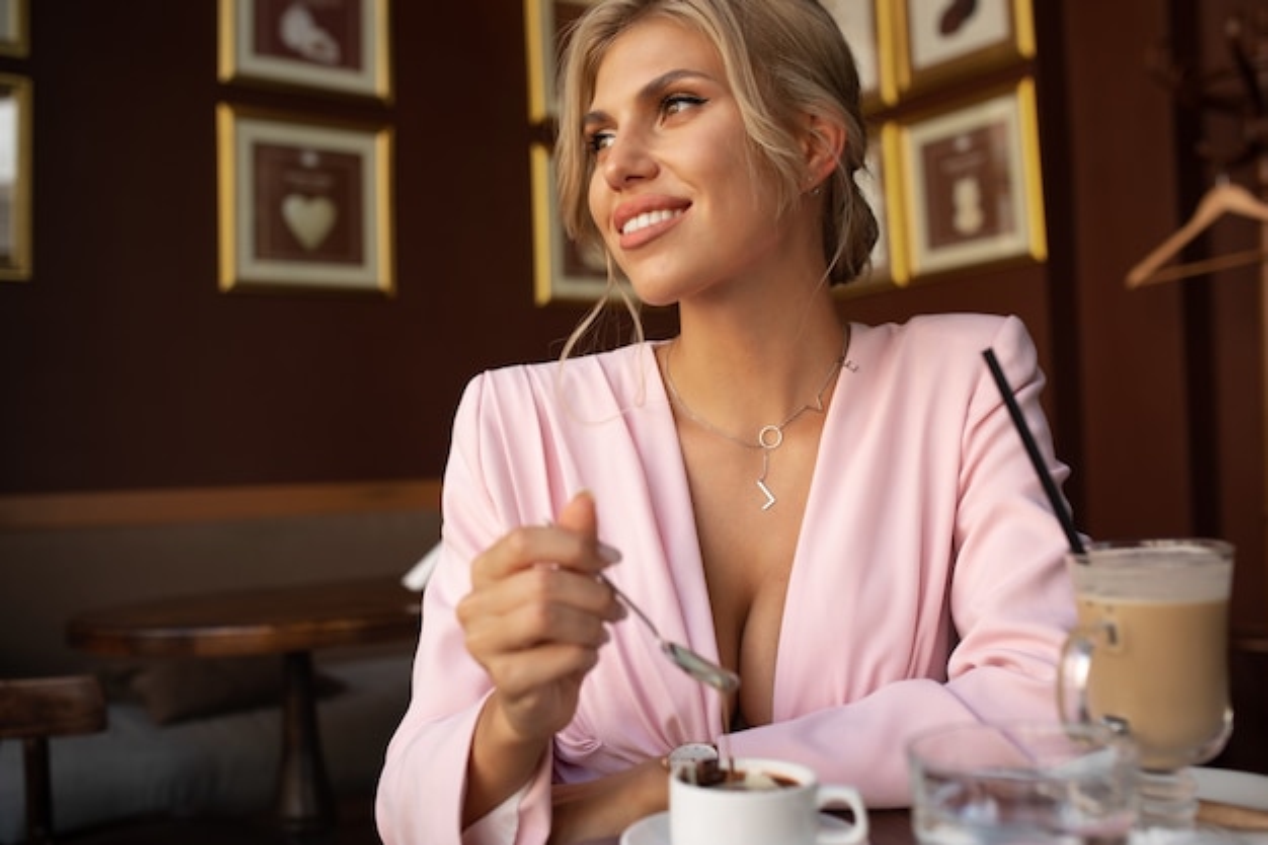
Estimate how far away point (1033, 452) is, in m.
1.091
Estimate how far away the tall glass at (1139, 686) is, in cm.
89.6
